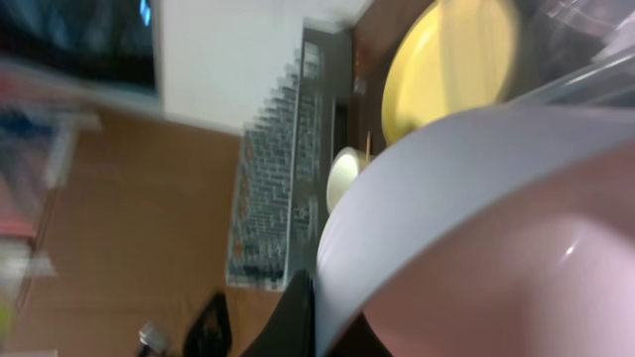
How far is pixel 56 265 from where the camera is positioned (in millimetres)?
892

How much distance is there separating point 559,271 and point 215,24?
714 mm

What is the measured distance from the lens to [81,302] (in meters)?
0.89

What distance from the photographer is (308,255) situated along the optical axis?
0.47m

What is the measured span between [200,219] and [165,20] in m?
0.61

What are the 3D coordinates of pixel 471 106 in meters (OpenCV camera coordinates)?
(0.154, -0.069, 0.315)

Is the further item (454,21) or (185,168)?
(185,168)

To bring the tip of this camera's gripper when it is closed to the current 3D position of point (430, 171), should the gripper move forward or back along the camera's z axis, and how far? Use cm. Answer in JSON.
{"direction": "back", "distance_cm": 2.2}

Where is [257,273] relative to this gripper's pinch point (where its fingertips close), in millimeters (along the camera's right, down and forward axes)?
(-146, 210, 725)

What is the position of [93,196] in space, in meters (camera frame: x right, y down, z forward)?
(-0.665, 0.060, 0.961)

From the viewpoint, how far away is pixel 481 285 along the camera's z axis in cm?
13.2

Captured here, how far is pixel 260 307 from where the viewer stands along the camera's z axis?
2.869 feet

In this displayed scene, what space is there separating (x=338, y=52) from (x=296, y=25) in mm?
118

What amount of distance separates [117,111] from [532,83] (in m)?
1.14

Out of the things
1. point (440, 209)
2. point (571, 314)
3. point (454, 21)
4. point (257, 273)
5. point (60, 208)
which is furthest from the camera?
point (60, 208)

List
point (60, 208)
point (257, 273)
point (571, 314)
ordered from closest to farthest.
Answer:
1. point (571, 314)
2. point (257, 273)
3. point (60, 208)

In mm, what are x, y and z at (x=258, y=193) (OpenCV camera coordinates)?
(-157, 47, 902)

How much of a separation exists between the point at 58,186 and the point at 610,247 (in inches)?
46.78

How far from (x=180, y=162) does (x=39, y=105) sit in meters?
0.43

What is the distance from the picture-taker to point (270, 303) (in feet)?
2.62

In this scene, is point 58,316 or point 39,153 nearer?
point 58,316

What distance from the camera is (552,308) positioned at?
0.12m

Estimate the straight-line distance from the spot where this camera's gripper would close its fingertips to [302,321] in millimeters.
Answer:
33

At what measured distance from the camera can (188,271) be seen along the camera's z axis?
1.01 meters

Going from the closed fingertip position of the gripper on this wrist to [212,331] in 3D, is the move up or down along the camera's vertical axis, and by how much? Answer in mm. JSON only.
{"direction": "down", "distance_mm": 196}

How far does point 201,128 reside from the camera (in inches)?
44.47

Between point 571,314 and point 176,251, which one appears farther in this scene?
point 176,251
